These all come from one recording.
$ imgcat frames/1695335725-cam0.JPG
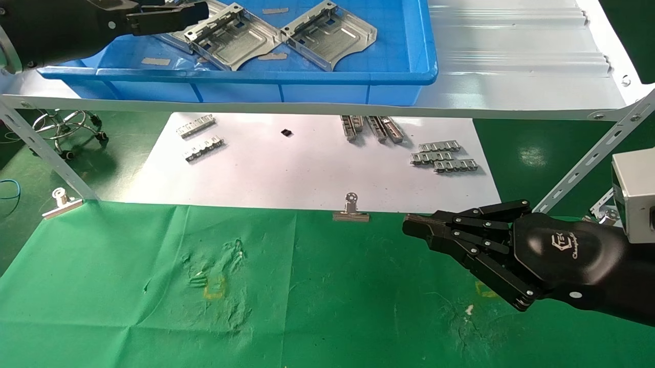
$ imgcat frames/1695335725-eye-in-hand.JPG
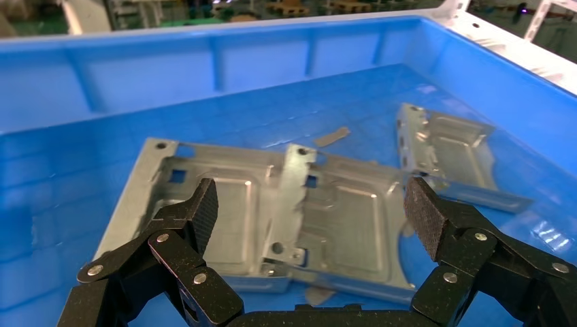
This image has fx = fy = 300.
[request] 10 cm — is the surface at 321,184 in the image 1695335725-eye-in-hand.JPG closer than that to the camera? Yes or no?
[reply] No.
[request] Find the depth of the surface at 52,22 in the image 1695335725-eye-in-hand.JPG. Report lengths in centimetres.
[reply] 249.4
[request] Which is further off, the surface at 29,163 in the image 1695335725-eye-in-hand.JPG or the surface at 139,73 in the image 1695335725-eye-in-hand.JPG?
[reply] surface at 139,73 in the image 1695335725-eye-in-hand.JPG
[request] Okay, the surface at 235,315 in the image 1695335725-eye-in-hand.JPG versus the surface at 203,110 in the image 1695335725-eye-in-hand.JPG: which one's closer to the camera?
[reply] surface at 235,315 in the image 1695335725-eye-in-hand.JPG
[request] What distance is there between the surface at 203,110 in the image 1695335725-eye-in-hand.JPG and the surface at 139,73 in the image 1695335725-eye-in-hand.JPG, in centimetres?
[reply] 6.8
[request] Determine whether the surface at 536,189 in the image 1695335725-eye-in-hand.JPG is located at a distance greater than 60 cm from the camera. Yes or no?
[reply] No.
